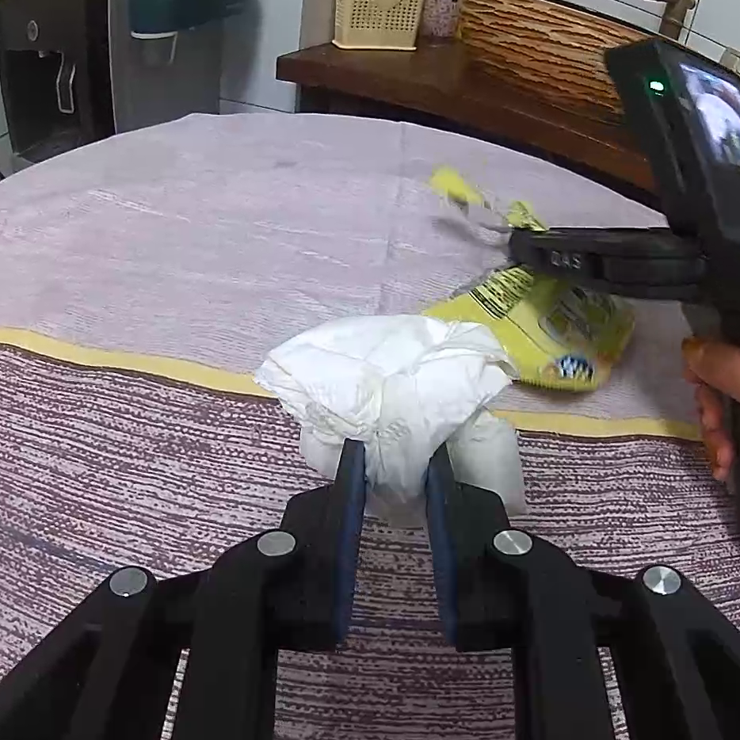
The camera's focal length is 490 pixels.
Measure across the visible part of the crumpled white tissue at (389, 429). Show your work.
Physical span ≈ 5.8 cm
Endpoints: (378, 315), (399, 525)
Span in pixels = sqrt((399 - 378)^2 + (525 - 315)^2) = 211 px
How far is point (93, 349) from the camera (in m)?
0.192
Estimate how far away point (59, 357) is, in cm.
18.5
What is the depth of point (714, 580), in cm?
15.5
